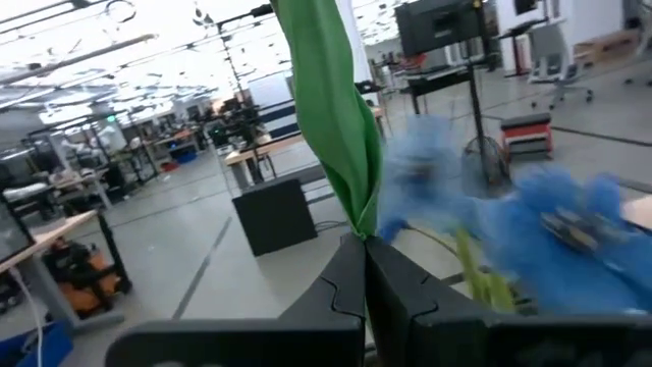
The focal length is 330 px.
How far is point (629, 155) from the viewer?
234.9 centimetres

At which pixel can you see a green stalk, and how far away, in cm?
(331, 113), 9.9 cm

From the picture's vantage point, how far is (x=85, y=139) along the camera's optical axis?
15.491 ft

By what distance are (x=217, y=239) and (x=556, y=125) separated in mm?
3557

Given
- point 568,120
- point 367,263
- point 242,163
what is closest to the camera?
point 367,263

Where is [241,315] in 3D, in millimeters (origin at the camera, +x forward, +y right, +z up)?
(2026, -534, -792)

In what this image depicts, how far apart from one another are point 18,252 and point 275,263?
151.1 cm

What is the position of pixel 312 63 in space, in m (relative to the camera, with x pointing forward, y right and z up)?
(0.097, -0.005, 0.036)

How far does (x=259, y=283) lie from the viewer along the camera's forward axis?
7.547ft

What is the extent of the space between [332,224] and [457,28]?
5.765ft

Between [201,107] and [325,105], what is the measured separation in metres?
5.27

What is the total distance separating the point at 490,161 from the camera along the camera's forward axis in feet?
7.03

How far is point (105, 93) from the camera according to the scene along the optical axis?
4.50 metres

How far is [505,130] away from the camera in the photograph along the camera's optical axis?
9.252 feet

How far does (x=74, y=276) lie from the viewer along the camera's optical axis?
2.48 meters

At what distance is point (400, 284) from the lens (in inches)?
2.76

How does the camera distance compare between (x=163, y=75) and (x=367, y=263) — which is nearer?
(x=367, y=263)

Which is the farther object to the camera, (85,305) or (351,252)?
(85,305)
